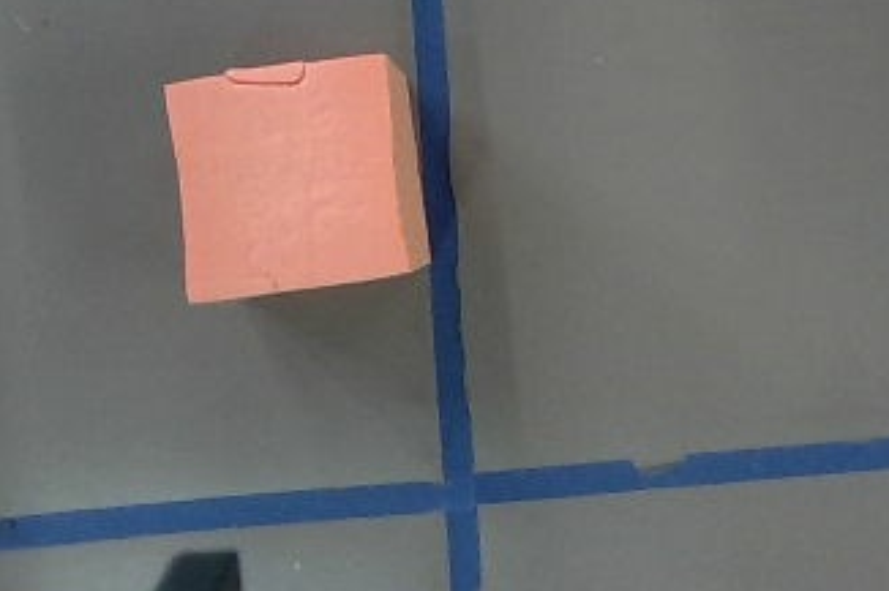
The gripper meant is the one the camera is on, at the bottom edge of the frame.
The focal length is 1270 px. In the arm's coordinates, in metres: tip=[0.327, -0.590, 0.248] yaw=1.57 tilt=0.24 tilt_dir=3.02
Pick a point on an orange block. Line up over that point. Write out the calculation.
Orange block: pixel (293, 153)
Where the gripper would land: (552, 402)
Gap right in the picture ≈ -0.070 m
Gap up in the picture ≈ 0.073 m
Picture right, in the arm's axes = (cos(yaw), sin(yaw)) = (cos(1.57), sin(1.57)) = (0.001, 1.000)
Picture up, in the arm's axes = (-sin(yaw), cos(yaw)) = (-1.000, 0.001)
Move = gap right * picture right + gap up * picture up = -0.070 * (0.001, 1.000) + 0.073 * (-1.000, 0.001) = (-0.073, -0.070) m
New position = tip + move = (0.327, -0.590) + (-0.073, -0.070) = (0.254, -0.660) m
Length of the move = sqrt((-0.073)^2 + (-0.070)^2) = 0.101 m
Lined up to begin with (within 0.02 m)? 0.101 >= 0.02, so no
